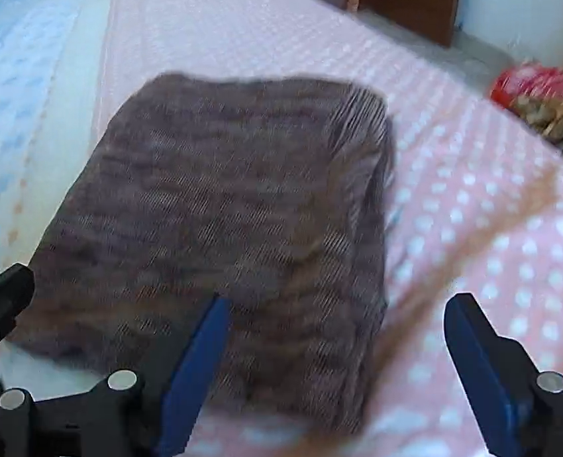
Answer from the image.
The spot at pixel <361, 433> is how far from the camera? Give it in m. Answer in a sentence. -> Measured from the camera, the spot at pixel <361, 433> is 0.148 meters away.
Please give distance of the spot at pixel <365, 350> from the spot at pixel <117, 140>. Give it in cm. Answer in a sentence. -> Going straight from the spot at pixel <365, 350> to the spot at pixel <117, 140> covers 20.4 centimeters.
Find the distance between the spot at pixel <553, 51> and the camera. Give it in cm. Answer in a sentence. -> The distance from the camera to the spot at pixel <553, 51> is 143.4 centimeters.
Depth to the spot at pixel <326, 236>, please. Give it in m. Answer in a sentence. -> Seen from the camera, the spot at pixel <326, 236> lies at a depth of 0.196 meters.
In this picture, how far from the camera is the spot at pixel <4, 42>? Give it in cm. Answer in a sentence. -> The estimated depth of the spot at pixel <4, 42> from the camera is 59.4 centimeters.
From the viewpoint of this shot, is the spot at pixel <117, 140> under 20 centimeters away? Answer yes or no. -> no
